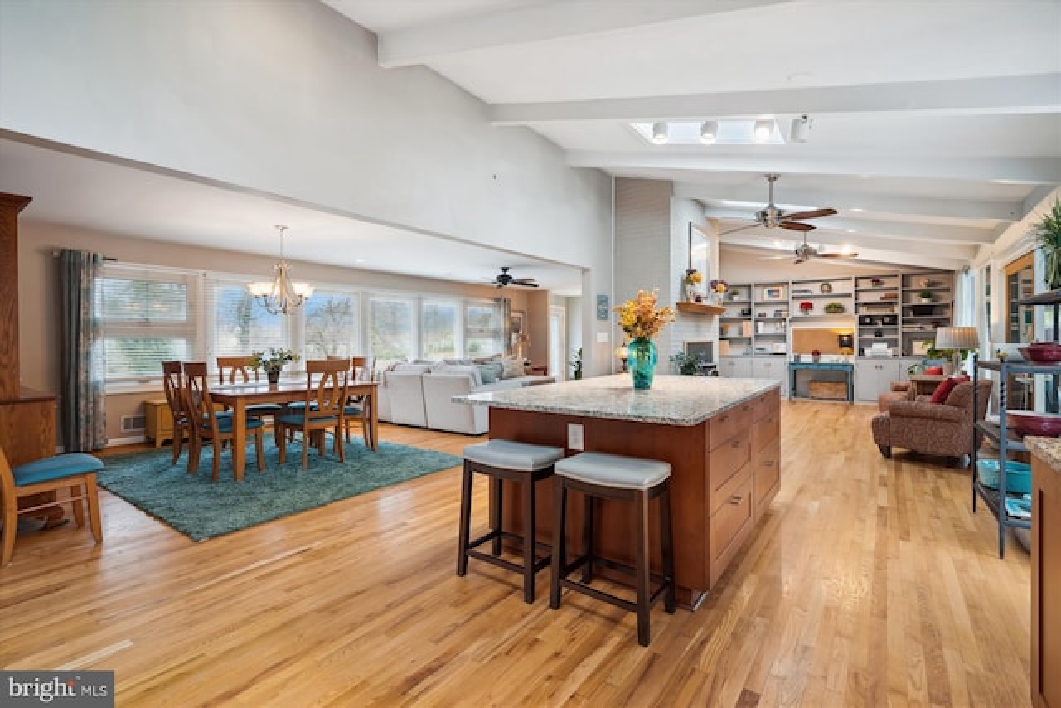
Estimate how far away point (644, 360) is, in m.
3.141
